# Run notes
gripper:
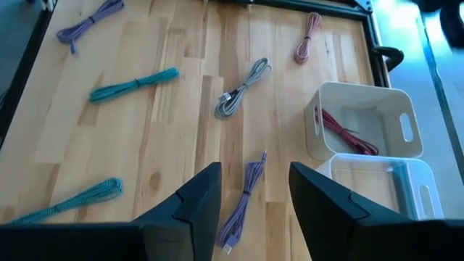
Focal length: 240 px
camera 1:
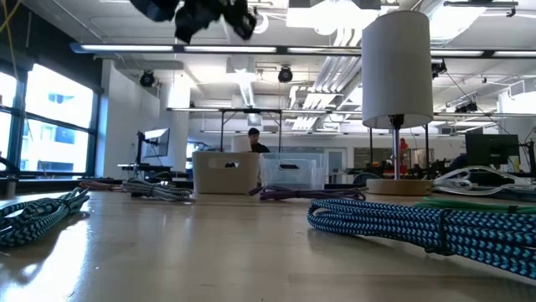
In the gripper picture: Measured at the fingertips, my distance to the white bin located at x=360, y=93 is 44.4cm.
